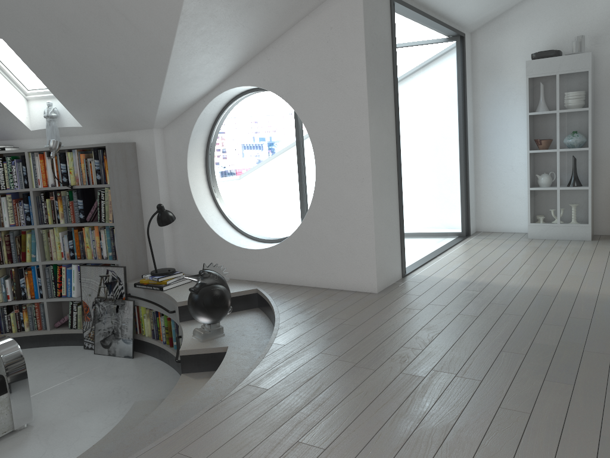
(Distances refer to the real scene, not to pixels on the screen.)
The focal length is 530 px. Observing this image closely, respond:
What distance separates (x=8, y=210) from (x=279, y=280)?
296 cm

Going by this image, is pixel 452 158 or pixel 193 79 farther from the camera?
pixel 452 158

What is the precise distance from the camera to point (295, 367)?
9.48ft

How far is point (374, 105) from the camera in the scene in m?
4.15

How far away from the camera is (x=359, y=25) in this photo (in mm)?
4002

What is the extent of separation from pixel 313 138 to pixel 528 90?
115 inches

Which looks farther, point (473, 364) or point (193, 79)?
point (193, 79)

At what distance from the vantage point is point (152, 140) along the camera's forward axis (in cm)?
518

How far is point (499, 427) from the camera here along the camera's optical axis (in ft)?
7.10

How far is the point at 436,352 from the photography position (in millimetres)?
2977

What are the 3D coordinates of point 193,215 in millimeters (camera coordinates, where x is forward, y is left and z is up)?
(5205, 1101, -24)

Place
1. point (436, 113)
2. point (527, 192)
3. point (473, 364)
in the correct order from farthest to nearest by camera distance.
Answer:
1. point (436, 113)
2. point (527, 192)
3. point (473, 364)

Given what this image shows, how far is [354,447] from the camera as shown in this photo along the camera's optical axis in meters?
2.09

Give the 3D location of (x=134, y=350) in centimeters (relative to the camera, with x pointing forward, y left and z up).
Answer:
(523, 168, -136)

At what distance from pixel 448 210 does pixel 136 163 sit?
79.2 ft

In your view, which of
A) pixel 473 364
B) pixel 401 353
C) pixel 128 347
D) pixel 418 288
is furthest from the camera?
pixel 128 347

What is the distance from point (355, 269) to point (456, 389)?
1.86m

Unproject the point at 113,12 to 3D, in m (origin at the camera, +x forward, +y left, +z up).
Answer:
(3.63, 1.31, 1.37)

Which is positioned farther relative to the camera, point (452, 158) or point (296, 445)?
point (452, 158)

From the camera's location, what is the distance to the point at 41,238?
5.45 metres

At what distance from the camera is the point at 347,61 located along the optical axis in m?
4.09

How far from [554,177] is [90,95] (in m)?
25.3

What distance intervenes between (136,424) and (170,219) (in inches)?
79.2
